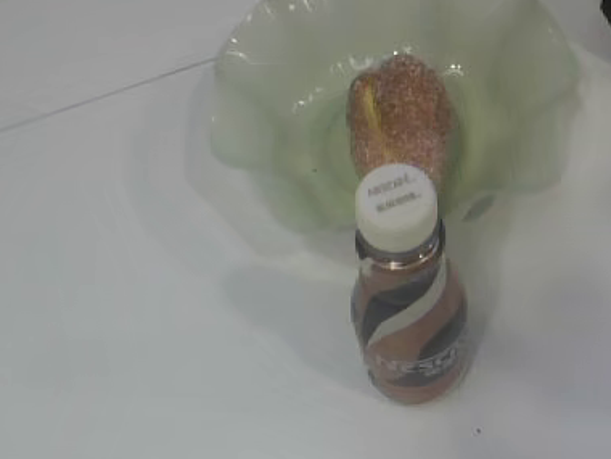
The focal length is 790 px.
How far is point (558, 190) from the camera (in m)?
0.488
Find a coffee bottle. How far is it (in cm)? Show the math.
Location: (407, 295)
Edge pixels: (356, 285), (459, 282)
Size in pixels = sqrt((459 - 356)^2 + (285 - 282)^2) = 103 px
True size: about 4.7 cm
Depth = focal length * true size / size in pixels = 790 * 4.7 / 103 = 36.0 cm
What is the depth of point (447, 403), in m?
0.438
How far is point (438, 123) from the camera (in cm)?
45.1
